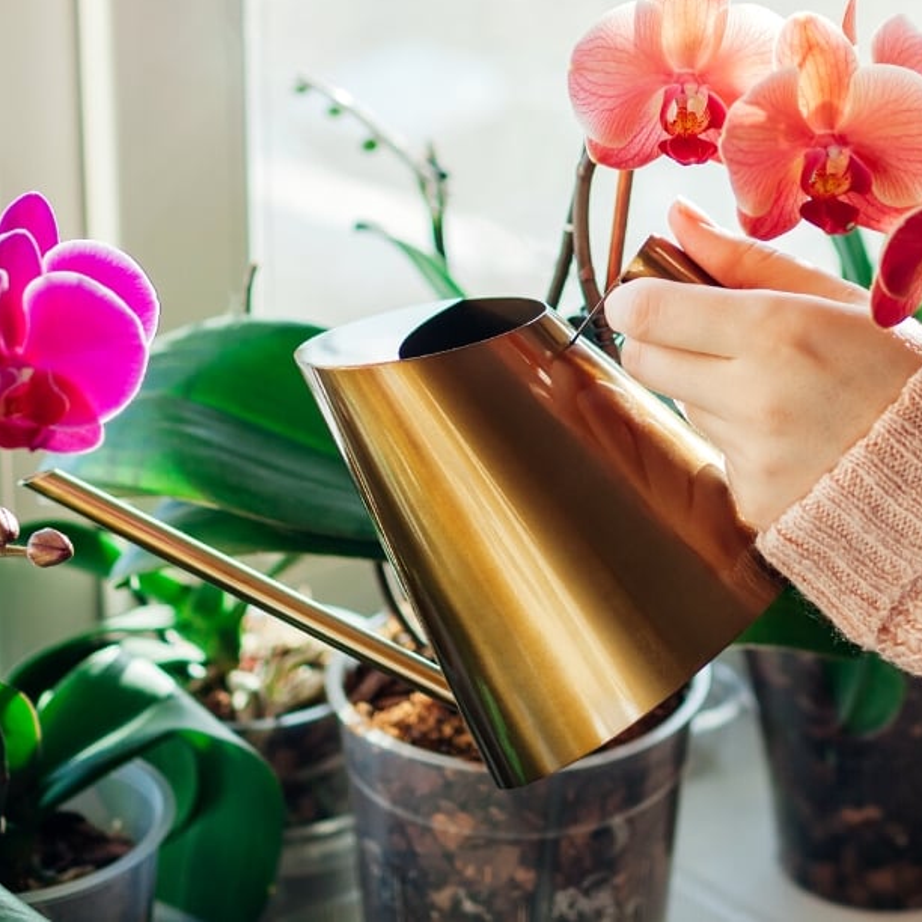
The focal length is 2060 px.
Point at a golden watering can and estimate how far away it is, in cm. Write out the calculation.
Pixel: (512, 522)
Edge pixels: (41, 472), (746, 624)
Span in pixels = sqrt((746 - 41)^2 + (624 - 472)^2) = 721 px
True span: about 25.2 cm
Depth = focal length * true span / span in pixels = 2060 * 25.2 / 721 = 72.0 cm
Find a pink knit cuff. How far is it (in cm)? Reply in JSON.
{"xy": [910, 485], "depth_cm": 74.2}
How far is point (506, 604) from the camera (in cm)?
72.0
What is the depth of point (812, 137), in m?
0.736
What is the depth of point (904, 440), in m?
0.744
